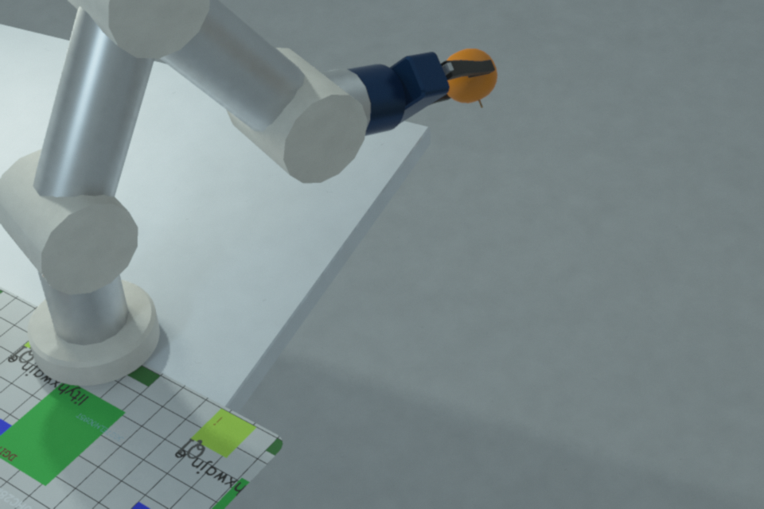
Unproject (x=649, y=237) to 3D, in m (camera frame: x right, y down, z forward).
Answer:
(0.550, -0.035, 2.731)

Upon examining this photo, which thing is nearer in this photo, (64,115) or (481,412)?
(64,115)

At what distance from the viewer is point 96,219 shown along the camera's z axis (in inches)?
49.54

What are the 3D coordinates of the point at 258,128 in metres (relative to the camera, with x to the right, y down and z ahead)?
(-0.125, -0.127, 1.337)

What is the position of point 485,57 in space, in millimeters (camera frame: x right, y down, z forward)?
(120, -228, 1537)

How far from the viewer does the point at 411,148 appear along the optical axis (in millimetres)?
1653

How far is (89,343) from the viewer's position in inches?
53.85

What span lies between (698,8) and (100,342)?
2.400 metres

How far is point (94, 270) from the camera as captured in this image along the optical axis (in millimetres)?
1290

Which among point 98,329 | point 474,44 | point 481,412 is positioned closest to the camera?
point 98,329

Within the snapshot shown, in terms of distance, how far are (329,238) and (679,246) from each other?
135.2 cm

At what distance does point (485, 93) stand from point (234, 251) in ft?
1.129

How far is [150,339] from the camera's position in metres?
1.387

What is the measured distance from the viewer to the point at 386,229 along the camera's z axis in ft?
9.138

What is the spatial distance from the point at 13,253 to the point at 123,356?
26.2cm

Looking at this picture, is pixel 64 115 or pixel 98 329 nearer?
pixel 64 115

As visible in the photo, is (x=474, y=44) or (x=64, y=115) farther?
(x=474, y=44)

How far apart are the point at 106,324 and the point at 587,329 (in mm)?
1360

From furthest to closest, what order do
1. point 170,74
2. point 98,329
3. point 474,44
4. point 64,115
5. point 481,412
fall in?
point 474,44 > point 481,412 > point 170,74 > point 98,329 > point 64,115

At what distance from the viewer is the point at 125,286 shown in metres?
1.433

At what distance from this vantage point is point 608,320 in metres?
2.556

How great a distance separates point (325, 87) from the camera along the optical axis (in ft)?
4.354

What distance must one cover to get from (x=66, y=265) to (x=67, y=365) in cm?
13.6
